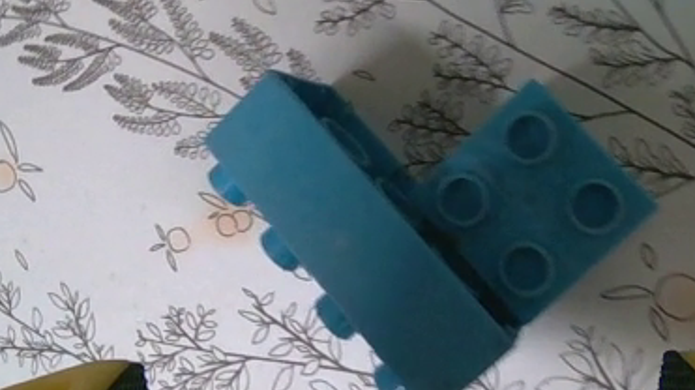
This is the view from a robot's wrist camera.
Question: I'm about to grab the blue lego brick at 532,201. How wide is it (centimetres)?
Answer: 3.1

